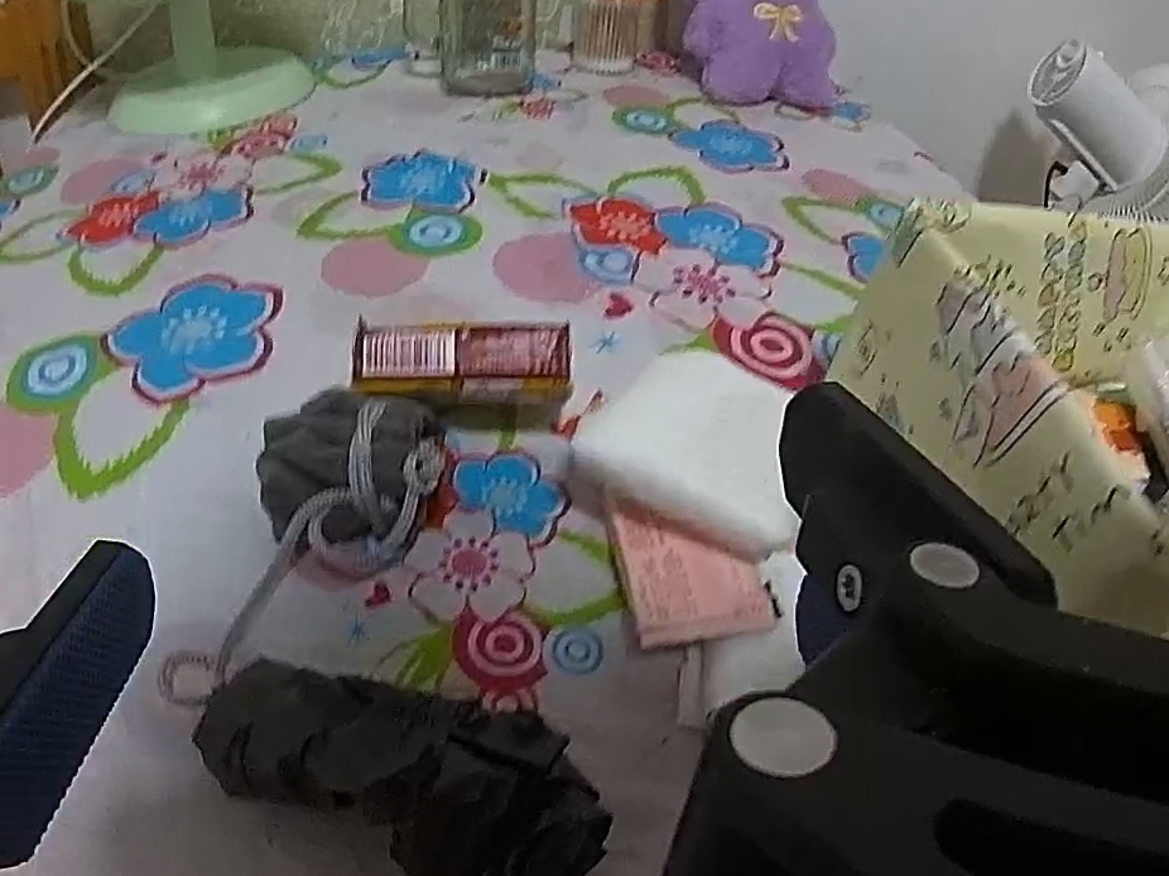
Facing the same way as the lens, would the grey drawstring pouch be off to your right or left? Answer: Left.
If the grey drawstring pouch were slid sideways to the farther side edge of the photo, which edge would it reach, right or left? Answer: Right.
